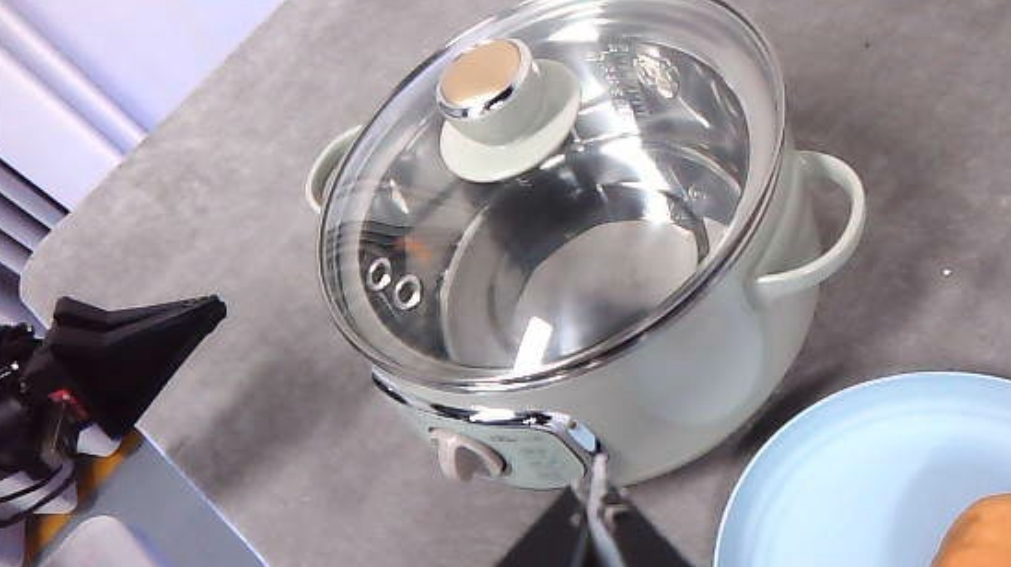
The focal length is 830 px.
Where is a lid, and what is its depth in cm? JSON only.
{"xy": [547, 190], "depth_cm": 50.8}
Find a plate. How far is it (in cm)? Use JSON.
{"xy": [842, 510], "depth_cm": 39.9}
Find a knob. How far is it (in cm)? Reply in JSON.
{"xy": [464, 455], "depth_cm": 37.6}
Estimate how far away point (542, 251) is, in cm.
52.1
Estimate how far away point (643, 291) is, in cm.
48.7
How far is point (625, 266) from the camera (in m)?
0.501
